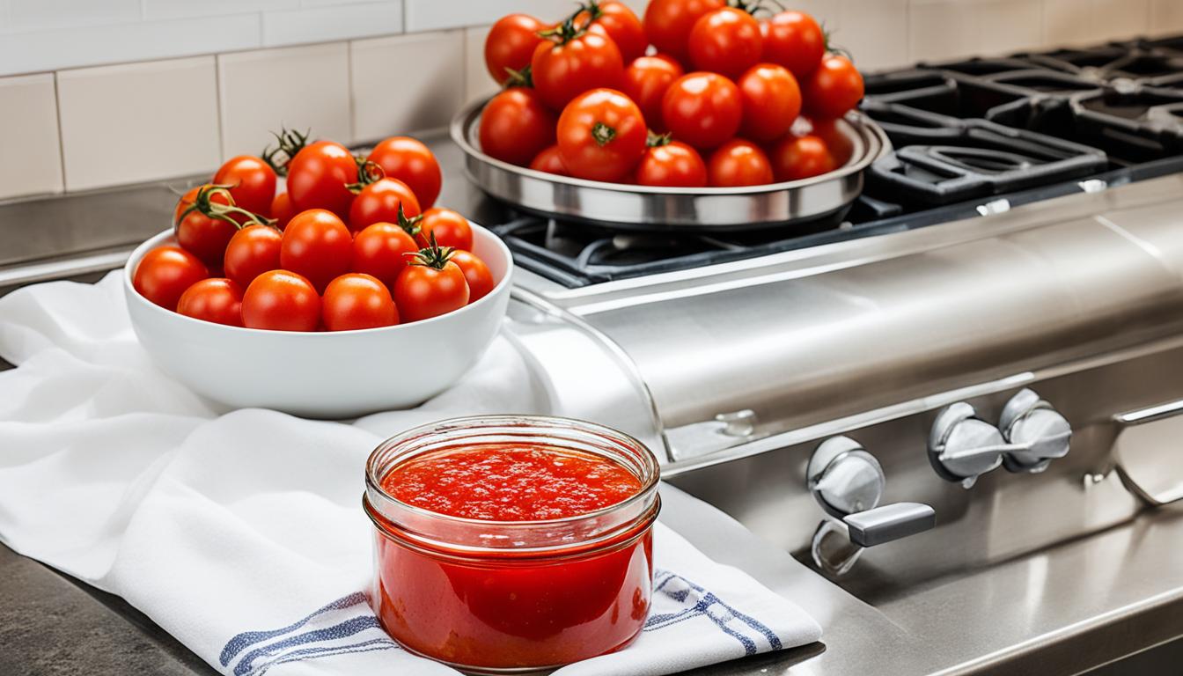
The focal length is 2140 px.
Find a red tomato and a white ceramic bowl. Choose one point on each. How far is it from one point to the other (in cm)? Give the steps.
Red tomato: at (574, 66), depth ≈ 150.7 cm
White ceramic bowl: at (322, 356), depth ≈ 125.8 cm
Offset in the image plane ≈ 24.9 cm
Depth offset = 150.7 - 125.8 = 24.9 cm
Distance = sqrt(offset in the image plane^2 + depth offset^2) = sqrt(24.9^2 + 24.9^2) = 35.2 cm
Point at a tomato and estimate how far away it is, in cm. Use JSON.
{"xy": [601, 135], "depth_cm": 146.5}
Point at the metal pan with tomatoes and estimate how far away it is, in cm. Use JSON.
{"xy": [671, 200], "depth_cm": 146.6}
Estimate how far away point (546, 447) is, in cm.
117.8
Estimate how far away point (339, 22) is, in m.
1.698
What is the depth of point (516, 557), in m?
1.081
